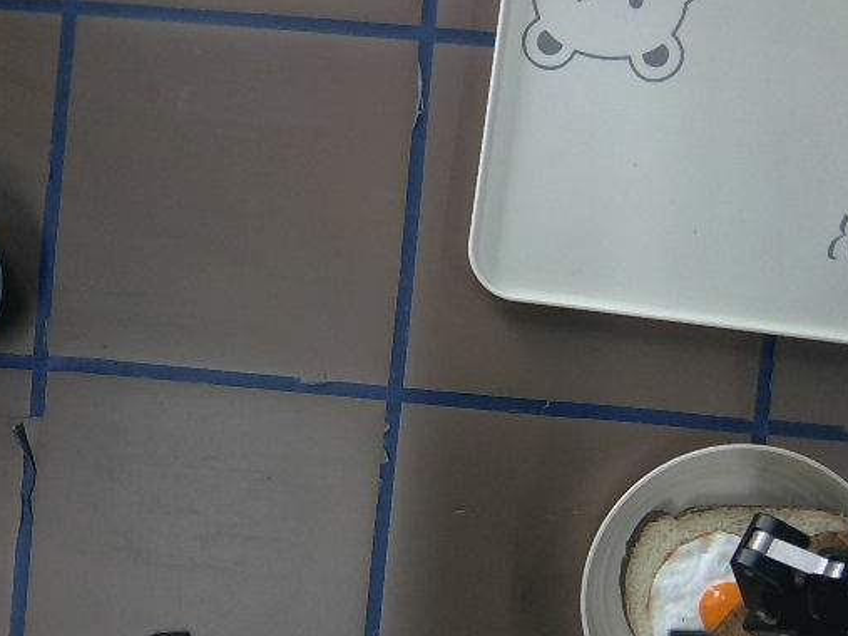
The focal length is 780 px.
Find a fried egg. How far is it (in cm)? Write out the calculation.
Pixel: (694, 594)
Edges: (677, 548), (715, 626)
Apparent size = sqrt((715 - 677)**2 + (626 - 548)**2) = 87 px
Physical size ~ 5.2 cm
Depth = focal length * physical size / apparent size = 780 * 5.2 / 87 = 46.6 cm
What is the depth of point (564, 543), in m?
0.515
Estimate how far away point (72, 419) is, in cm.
52.4
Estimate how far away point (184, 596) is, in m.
0.523
